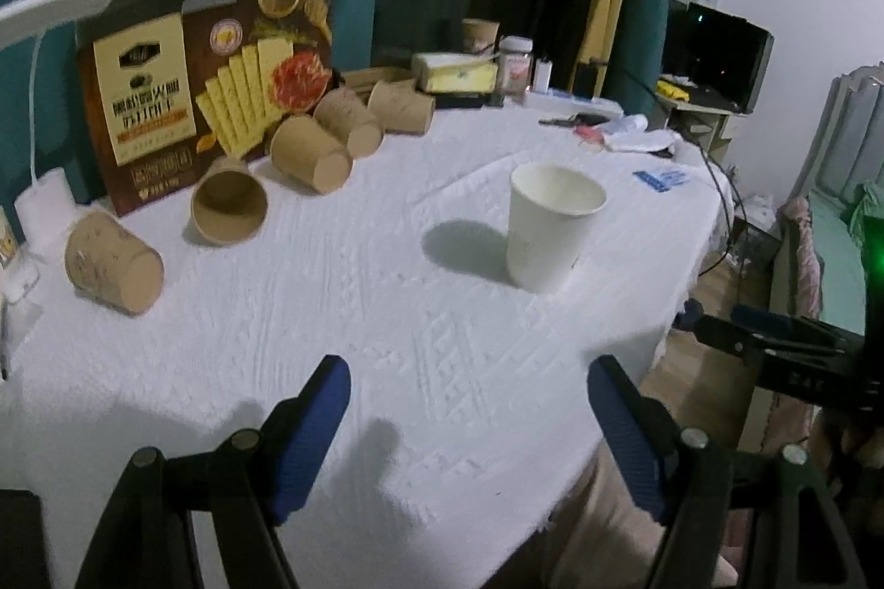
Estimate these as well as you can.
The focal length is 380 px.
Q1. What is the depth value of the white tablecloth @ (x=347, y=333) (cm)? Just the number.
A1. 25.2

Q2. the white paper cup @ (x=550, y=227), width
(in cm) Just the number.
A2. 6.1

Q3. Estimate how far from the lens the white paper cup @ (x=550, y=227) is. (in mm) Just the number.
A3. 255

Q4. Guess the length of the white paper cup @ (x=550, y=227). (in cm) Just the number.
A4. 10.4

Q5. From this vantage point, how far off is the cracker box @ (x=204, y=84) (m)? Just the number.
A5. 0.337

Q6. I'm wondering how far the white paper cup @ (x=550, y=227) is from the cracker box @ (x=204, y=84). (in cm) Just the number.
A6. 41.6

